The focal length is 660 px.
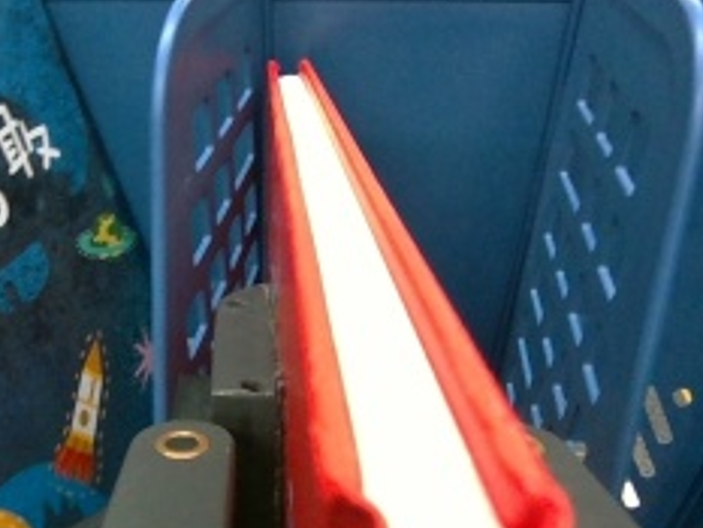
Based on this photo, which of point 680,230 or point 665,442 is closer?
point 680,230

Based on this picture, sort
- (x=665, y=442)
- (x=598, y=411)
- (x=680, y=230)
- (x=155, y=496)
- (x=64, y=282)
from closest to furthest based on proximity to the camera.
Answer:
1. (x=155, y=496)
2. (x=680, y=230)
3. (x=598, y=411)
4. (x=64, y=282)
5. (x=665, y=442)

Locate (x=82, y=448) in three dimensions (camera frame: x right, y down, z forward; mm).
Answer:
(-79, 54, 181)

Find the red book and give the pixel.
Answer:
[399, 435]

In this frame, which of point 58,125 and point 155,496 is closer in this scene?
point 155,496

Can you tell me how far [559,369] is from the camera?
6.40 inches

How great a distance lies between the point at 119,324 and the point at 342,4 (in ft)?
0.384

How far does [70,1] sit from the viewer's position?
0.599ft

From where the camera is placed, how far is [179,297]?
119mm

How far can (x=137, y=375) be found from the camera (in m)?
0.212

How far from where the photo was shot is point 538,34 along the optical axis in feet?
0.591

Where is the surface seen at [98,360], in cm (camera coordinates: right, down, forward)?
(-7.8, 3.0, 19.2)

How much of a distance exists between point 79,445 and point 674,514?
226 millimetres

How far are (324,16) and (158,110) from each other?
0.086 m

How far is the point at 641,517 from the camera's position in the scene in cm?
27.3

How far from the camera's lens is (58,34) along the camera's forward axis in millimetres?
187

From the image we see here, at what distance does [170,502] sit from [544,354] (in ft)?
0.434

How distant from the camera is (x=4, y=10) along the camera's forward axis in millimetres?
166

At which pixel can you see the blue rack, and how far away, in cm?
(607, 164), 14.2 cm
